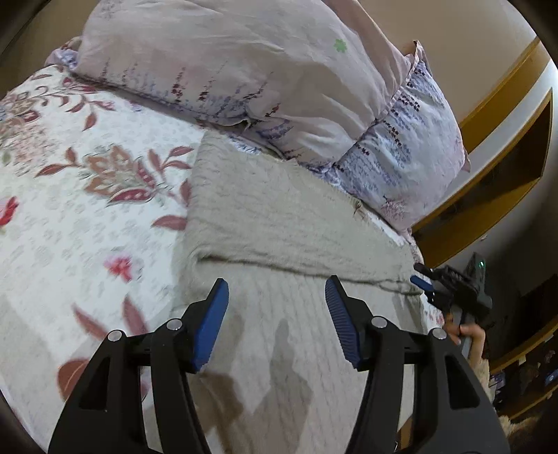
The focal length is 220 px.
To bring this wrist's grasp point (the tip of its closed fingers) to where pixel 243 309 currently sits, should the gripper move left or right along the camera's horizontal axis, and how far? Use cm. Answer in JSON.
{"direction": "left", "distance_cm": 2.6}

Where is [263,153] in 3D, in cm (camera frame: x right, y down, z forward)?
(-2.3, -11.4, 32.2)

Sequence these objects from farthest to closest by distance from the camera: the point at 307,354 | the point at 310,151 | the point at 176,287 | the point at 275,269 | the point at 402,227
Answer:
the point at 402,227
the point at 310,151
the point at 275,269
the point at 307,354
the point at 176,287

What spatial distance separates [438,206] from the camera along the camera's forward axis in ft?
2.558

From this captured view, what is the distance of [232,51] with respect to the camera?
0.612ft

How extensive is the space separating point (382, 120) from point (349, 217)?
0.232 m

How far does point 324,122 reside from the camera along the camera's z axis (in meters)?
0.314

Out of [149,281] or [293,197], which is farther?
[293,197]

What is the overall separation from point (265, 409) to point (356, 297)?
0.611 ft

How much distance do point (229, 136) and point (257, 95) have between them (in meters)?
0.073

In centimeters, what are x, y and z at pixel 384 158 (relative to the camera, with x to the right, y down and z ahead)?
(23.3, -15.1, 42.1)

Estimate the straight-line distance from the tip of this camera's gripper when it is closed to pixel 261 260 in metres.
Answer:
0.058

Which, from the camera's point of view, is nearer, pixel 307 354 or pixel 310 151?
pixel 307 354

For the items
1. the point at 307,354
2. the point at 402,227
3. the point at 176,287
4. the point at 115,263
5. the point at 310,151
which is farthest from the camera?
the point at 402,227

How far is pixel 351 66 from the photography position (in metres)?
0.237

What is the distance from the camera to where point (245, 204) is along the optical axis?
222 mm

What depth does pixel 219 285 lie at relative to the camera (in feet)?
0.350

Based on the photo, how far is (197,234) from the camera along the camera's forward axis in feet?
0.522

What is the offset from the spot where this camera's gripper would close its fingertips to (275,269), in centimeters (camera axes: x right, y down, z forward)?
(-0.3, 0.4, 6.6)

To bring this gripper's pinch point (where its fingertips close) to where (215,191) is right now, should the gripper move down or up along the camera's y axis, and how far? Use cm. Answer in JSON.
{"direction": "up", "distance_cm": 6.8}

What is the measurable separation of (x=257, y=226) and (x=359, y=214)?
0.945ft

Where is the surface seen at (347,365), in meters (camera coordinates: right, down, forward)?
(0.070, 0.140, 0.177)

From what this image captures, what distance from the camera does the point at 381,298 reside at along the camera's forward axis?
0.298 m

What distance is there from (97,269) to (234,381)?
0.115 meters

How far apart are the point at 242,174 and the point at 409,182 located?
1.429 feet

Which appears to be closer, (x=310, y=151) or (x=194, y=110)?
(x=194, y=110)

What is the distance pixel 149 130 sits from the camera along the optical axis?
0.197m
